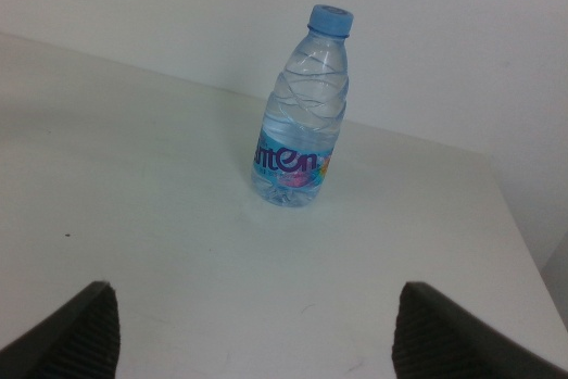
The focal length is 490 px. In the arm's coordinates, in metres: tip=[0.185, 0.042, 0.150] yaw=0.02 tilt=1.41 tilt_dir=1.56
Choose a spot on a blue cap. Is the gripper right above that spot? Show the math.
Blue cap: at (329, 19)
Where the gripper would land: below the image
Gap right in the image: about 0.058 m
Gap up in the image: about 0.280 m
Image right, in the arm's axes = (cos(yaw), sin(yaw)) = (cos(0.02), sin(0.02)) = (1.000, 0.020)
Image up, in the arm's axes = (-sin(yaw), cos(yaw)) = (-0.020, 1.000)
Move = gap right * image right + gap up * image up = 0.058 * (1.000, 0.020) + 0.280 * (-0.020, 1.000) = (0.052, 0.281) m
Goal = tip + move = (0.185, 0.042) + (0.052, 0.281) = (0.237, 0.323) m
Distance to move = sqrt(0.052^2 + 0.281^2) = 0.286 m
Lined up (within 0.02 m)? 0.286 >= 0.02, so no
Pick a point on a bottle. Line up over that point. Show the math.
Bottle: at (305, 106)
Where the gripper would land: below the image
Gap right in the image: about 0.055 m
Gap up in the image: about 0.271 m
Image right, in the arm's axes = (cos(yaw), sin(yaw)) = (cos(0.02), sin(0.02)) = (1.000, 0.020)
Image up, in the arm's axes = (-sin(yaw), cos(yaw)) = (-0.020, 1.000)
Move = gap right * image right + gap up * image up = 0.055 * (1.000, 0.020) + 0.271 * (-0.020, 1.000) = (0.050, 0.272) m
Goal = tip + move = (0.185, 0.042) + (0.050, 0.272) = (0.235, 0.314) m
Distance to move = sqrt(0.050^2 + 0.272^2) = 0.277 m
Lined up before moving (within 0.02 m)? 0.277 >= 0.02, so no
